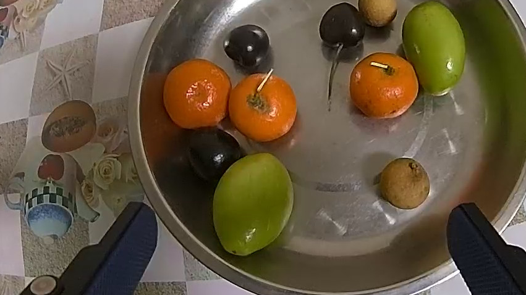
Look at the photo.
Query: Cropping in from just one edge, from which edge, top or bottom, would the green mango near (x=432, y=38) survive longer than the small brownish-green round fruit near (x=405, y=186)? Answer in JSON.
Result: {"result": "bottom"}
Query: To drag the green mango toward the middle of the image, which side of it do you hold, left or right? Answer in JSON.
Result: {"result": "left"}
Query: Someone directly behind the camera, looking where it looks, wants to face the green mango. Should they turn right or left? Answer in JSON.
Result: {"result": "right"}
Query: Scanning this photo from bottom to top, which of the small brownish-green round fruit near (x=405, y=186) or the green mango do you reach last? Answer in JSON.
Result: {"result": "the green mango"}
